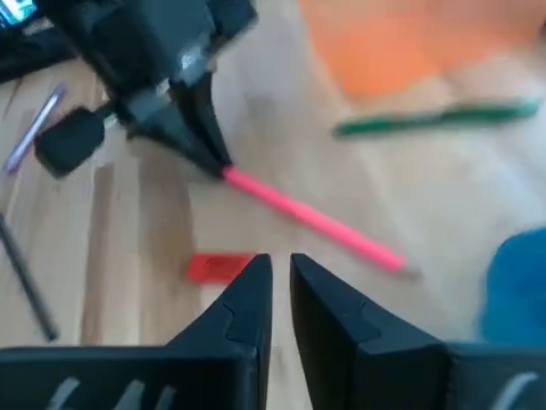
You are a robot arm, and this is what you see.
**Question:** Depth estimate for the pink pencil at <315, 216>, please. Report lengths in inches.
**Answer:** The depth is 10.0in.

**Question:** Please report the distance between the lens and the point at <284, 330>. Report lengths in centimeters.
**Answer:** 21.4cm from the camera.

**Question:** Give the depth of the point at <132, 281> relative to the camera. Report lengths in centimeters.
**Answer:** 25.1cm or so.

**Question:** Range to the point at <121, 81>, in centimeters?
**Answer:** 21.5cm from the camera.

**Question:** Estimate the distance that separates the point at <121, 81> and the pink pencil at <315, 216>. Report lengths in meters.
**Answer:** Estimated: 0.151m.

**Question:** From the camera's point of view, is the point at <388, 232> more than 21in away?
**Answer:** no

